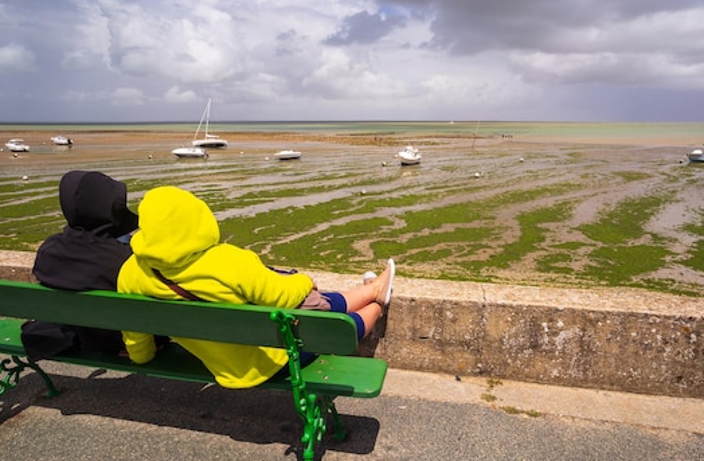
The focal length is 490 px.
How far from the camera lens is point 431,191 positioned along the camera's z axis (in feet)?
66.8

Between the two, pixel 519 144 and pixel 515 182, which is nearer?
pixel 515 182

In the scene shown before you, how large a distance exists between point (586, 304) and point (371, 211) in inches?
477

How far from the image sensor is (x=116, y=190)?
298 centimetres

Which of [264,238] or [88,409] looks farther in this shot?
[264,238]

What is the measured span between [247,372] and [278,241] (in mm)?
8938

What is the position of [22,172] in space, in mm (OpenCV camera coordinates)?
(-17222, -3031, 25891)

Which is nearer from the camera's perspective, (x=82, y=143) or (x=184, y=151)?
(x=184, y=151)

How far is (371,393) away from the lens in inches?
101

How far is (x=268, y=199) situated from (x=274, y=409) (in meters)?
14.8

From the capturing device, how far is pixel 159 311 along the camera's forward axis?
253cm

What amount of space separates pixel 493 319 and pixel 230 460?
6.51 feet

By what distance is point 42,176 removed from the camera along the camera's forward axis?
23927 mm

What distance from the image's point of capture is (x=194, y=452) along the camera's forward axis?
115 inches

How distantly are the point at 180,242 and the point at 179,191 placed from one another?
254 millimetres

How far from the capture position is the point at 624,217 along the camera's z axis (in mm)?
14942

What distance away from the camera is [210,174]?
27.2 metres

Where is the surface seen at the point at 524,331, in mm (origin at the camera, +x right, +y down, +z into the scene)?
(1253, 730, 3538)

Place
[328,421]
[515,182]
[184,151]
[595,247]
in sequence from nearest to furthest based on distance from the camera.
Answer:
[328,421] < [595,247] < [515,182] < [184,151]

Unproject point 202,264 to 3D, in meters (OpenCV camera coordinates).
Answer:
(-0.77, 0.17, 2.53)

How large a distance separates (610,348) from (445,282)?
4.29ft

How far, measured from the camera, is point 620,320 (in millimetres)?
3350

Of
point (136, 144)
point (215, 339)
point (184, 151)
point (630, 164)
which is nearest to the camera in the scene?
point (215, 339)
